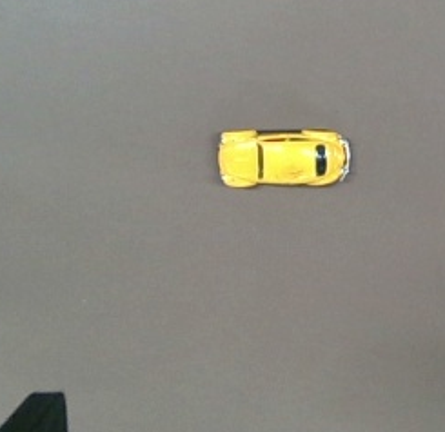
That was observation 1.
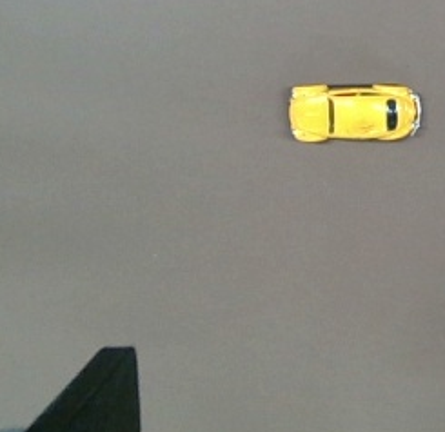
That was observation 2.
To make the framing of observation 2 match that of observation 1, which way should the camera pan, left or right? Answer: right
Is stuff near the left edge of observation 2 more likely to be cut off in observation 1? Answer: yes
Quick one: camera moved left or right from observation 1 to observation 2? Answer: left
